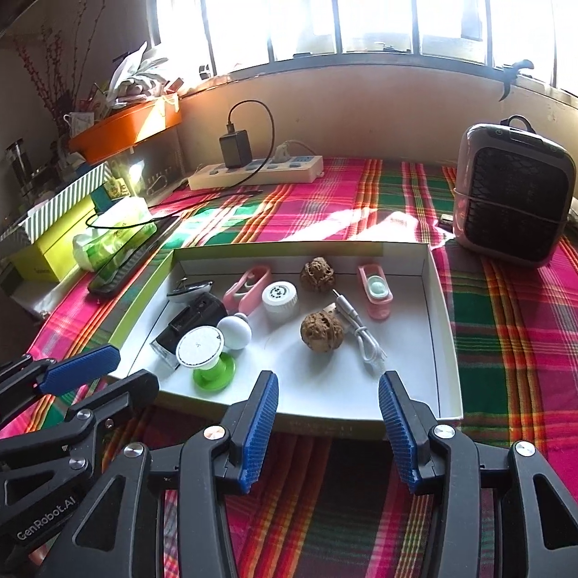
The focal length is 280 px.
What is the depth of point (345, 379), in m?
0.18
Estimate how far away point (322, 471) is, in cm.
14.0
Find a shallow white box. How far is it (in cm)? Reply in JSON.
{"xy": [326, 391], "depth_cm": 17.4}
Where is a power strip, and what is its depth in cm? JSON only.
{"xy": [306, 168], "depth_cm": 40.0}
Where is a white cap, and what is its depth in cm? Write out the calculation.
Location: (280, 294)
Opposite edges: (279, 281), (279, 321)
Apparent size = 321 - 281 = 40 px
True size ≈ 3.2 cm
Depth = focal length · true size / apparent size = 280 · 3.2 / 40 = 22.4 cm
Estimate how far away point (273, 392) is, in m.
0.11
